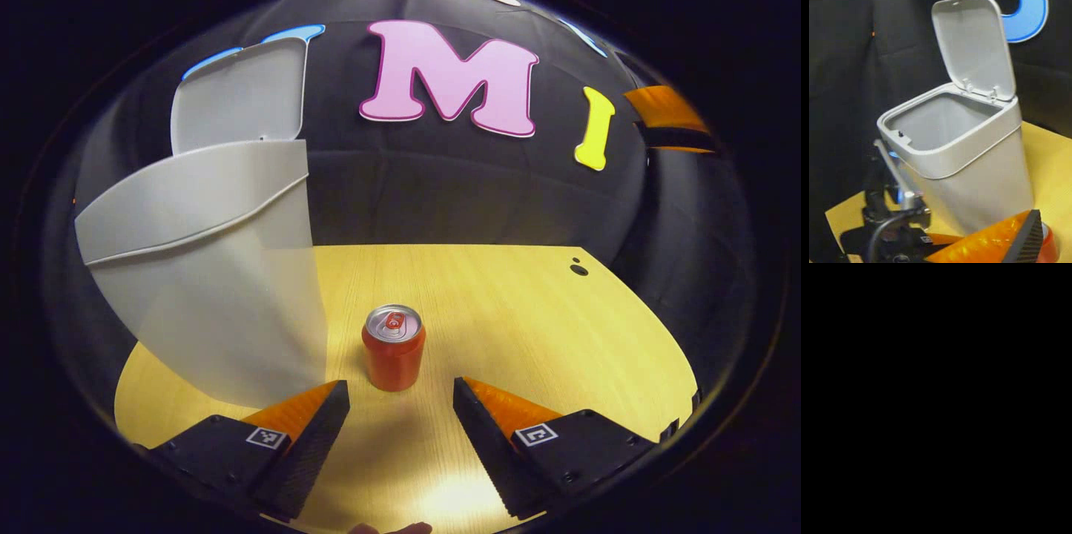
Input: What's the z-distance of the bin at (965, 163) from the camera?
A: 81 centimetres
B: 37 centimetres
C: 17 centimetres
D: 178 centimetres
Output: B
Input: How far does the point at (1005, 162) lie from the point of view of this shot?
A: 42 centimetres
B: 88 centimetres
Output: A
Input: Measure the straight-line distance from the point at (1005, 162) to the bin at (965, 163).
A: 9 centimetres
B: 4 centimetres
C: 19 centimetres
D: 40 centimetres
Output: A
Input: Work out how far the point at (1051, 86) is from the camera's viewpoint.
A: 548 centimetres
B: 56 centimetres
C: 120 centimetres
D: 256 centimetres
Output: B
